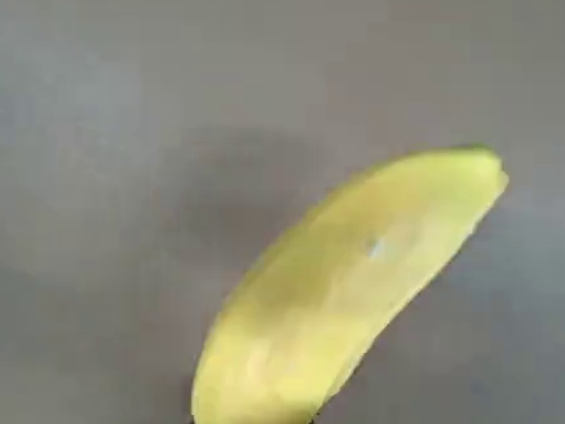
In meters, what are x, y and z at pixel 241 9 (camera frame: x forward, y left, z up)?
(0.212, 0.017, 0.082)

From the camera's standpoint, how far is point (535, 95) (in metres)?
0.222

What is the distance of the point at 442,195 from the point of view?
0.369ft

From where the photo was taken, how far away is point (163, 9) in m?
0.210

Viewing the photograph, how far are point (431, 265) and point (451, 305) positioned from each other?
12.1cm

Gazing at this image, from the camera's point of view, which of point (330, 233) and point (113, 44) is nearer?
point (330, 233)

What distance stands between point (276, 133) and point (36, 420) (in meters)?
0.166

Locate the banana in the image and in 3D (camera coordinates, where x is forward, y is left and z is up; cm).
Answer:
(323, 288), at (11.2, -0.9, -1.7)

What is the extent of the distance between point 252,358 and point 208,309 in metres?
0.110

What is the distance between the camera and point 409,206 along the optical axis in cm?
11.2

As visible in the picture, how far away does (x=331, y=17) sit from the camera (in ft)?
0.704

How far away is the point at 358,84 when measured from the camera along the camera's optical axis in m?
0.217

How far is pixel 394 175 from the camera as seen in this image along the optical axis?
0.113 metres

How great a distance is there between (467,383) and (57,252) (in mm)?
194

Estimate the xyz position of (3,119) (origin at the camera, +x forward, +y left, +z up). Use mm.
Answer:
(209, 114, 38)

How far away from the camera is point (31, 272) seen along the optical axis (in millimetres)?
213
